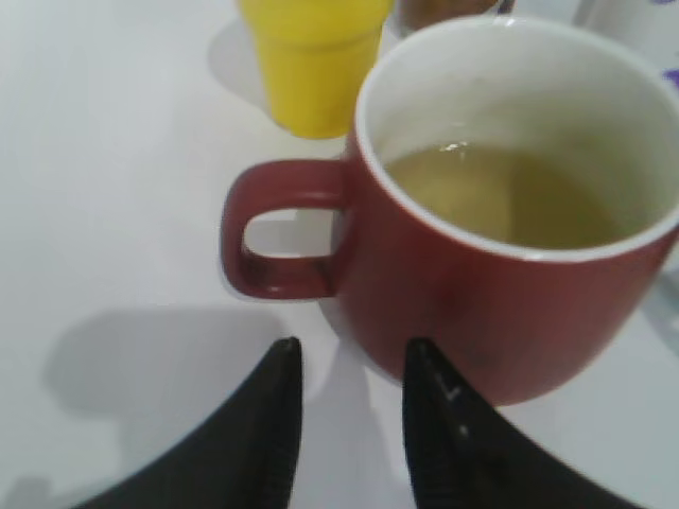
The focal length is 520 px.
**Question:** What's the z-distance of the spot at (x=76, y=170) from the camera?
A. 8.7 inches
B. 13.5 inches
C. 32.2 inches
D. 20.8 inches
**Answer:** A. 8.7 inches

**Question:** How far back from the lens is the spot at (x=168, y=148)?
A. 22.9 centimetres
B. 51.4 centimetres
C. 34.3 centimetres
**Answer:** A. 22.9 centimetres

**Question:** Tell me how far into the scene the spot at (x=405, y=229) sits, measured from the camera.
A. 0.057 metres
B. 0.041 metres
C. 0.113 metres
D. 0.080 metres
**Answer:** C. 0.113 metres

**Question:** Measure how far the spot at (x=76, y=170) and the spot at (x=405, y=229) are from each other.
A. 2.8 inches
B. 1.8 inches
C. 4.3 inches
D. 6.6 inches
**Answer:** D. 6.6 inches

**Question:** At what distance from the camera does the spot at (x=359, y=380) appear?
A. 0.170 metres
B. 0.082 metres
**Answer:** A. 0.170 metres

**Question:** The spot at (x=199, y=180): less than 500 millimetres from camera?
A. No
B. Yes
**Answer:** B. Yes

